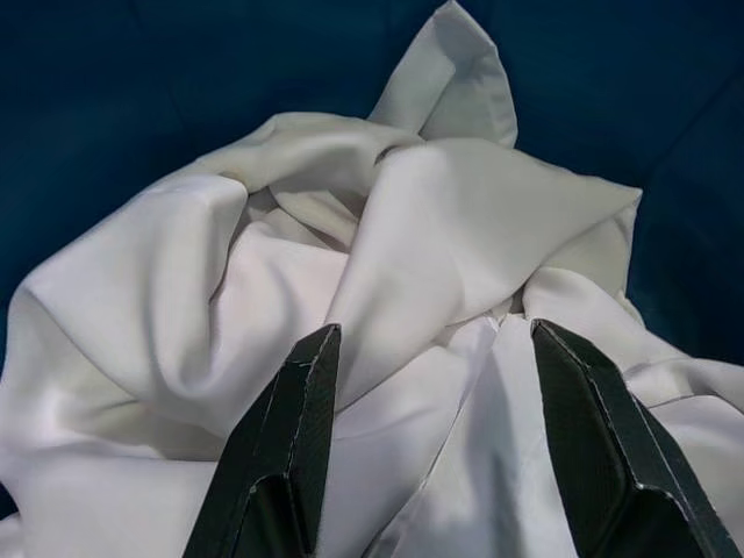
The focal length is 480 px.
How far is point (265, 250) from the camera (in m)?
0.15
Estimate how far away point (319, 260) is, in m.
0.15
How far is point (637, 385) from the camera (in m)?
0.15
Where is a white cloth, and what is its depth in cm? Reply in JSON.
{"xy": [384, 267], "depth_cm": 14.2}
